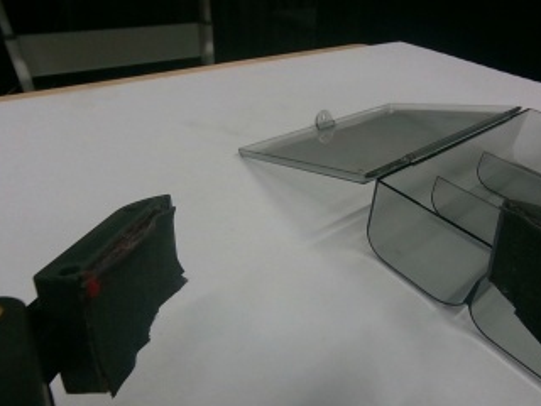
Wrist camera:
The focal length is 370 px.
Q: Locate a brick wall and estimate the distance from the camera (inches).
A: no brick wall visible
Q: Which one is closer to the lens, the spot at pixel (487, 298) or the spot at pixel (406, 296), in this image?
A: the spot at pixel (487, 298)
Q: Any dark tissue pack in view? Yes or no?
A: no
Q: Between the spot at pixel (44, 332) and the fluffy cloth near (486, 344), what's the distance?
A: not in the image
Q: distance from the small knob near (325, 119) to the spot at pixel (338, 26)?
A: around 48.5 inches
